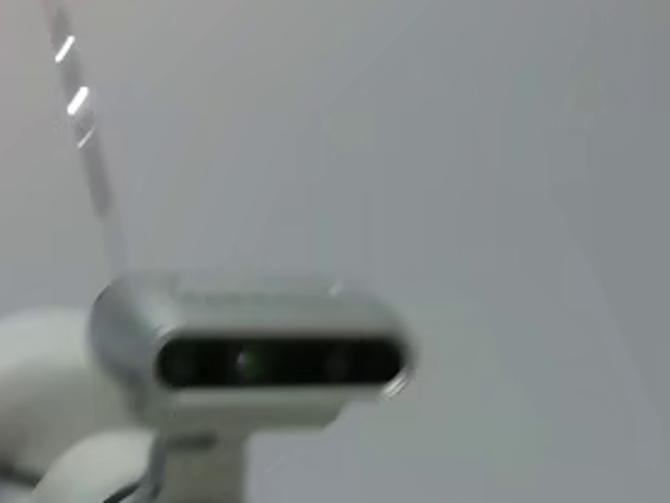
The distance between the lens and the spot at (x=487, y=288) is 912 mm.
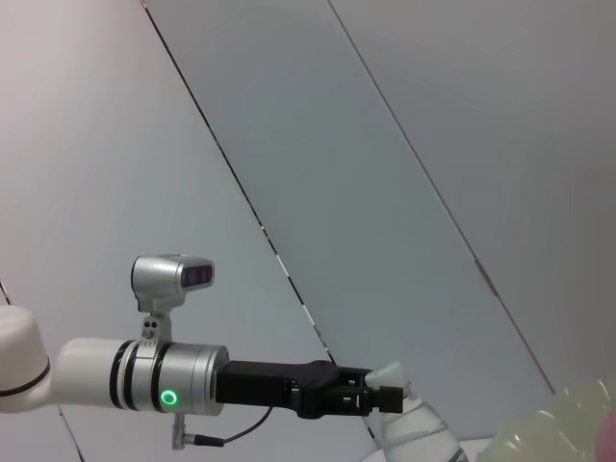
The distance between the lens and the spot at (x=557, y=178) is 546 mm.
